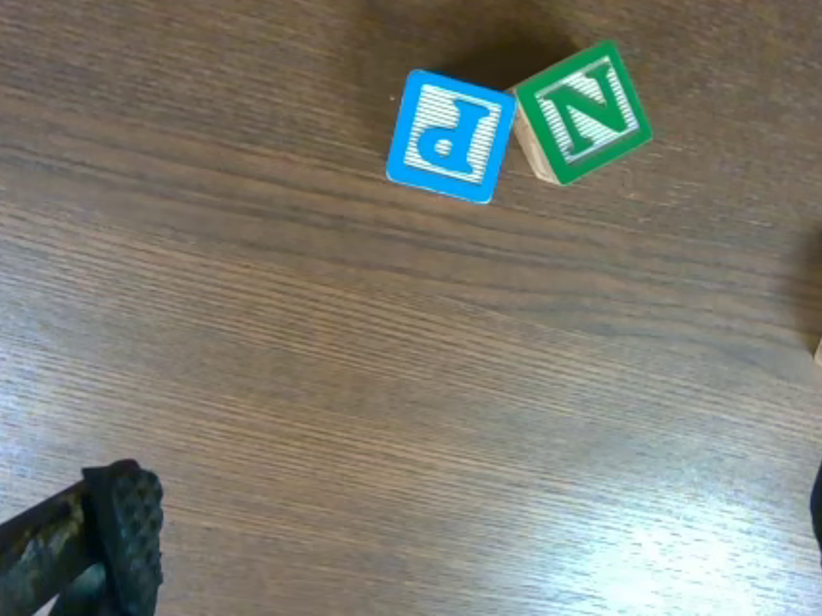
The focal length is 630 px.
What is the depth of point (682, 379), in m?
0.225
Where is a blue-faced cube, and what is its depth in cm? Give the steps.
Location: (456, 116)
Edge pixels: (436, 191), (464, 83)
Span in pixels = √((464 - 436)² + (191 - 83)²) = 112 px
Real span ≈ 3.0 cm
Distance from the camera = focal length × real span / span in pixels = 630 × 3.0 / 112 = 16.9 cm
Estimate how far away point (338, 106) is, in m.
0.193
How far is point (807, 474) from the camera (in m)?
0.239
